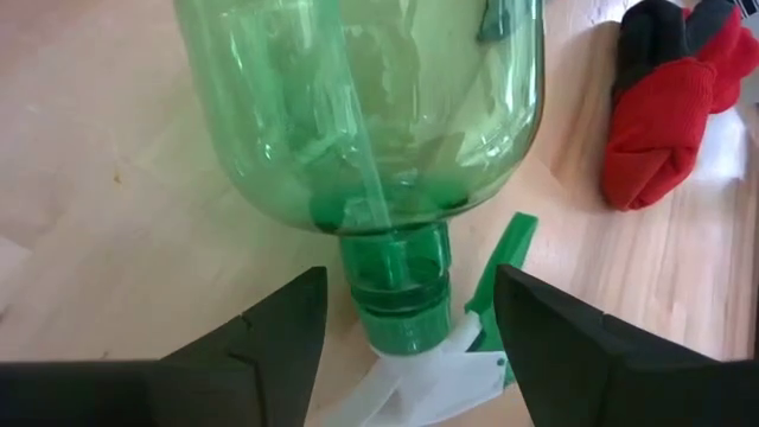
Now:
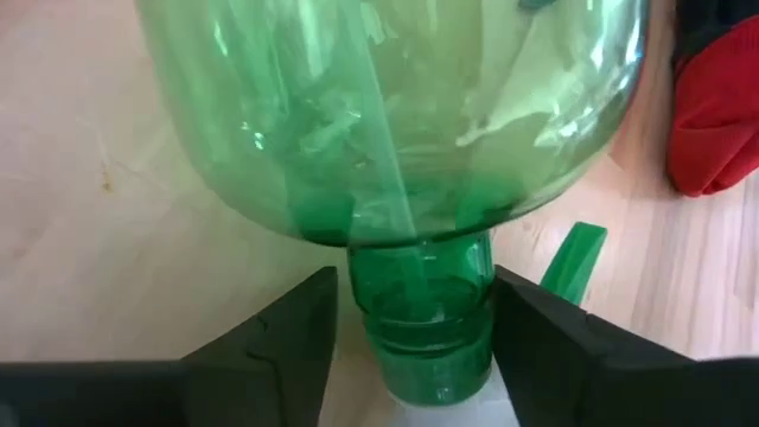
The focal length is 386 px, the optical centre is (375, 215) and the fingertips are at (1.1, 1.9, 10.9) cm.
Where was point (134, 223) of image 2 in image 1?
[138, 211]
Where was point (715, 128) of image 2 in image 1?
[637, 153]
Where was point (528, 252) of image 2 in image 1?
[475, 248]
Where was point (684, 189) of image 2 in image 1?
[615, 204]
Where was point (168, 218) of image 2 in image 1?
[168, 208]
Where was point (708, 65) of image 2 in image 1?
[636, 99]
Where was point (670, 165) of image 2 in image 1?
[603, 182]
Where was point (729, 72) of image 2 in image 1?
[650, 107]
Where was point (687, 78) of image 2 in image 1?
[620, 108]
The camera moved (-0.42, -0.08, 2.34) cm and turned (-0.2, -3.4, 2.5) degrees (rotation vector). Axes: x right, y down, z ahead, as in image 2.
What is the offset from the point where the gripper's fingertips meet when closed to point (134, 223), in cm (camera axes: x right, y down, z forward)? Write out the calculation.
In image 1: (138, 211)
Lens distortion: small
With the camera's turn undone = (138, 211) rotated by (0.2, 3.4, -2.5) degrees = (168, 219)
Shift in x = 168 − 134 = 34 px
Pixels from centre = 168 − 375 = -207 px
Depth = (focal length × move right − pixels from centre × move ahead) / shift = (386 × (-0.42) − (-207) × 2.34) / 34 = (-162.12 − (-484.38)) / 34 = 322.26 / 34 = 9.5 cm
Right of the camera = (x − centre x) × depth / focal length = (134 − 375) × 9.5 / 386 = -5.9 cm
Down from the camera = (y − centre y) × depth / focal length = (223 − 215) × 9.5 / 386 = 0.2 cm
Offset = (right, down, depth) − fingertips = (-5.9, 0.2, 9.5) − (1.1, 1.9, 10.9) = (-7.0, -1.7, -1.4) cm
Would the fingertips close on that exact spot? no
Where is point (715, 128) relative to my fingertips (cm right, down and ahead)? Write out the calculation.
In image 1: (637, 153)
Lens distortion: small
With the camera's turn undone = (637, 153) rotated by (0.2, 3.4, -2.5) degrees = (669, 136)
Shift in x = 669 − 715 = -46 px
Pixels from centre = 669 − 375 = 294 px
Depth = (focal length × move right − pixels from centre × move ahead) / shift = (386 × (-0.42) − 294 × 2.34) / (-46) = (-162.12 − 687.96) / (-46) = -850.08 / (-46) = 18.5 cm
Right of the camera ≈ 16.5 cm
Down from the camera ≈ -4.2 cm
Offset = (right, down, depth) − fingertips = (16.5, -4.2, 18.5) − (1.1, 1.9, 10.9) = (15.4, -6.1, 7.6) cm
Would the fingertips close on that exact spot? no
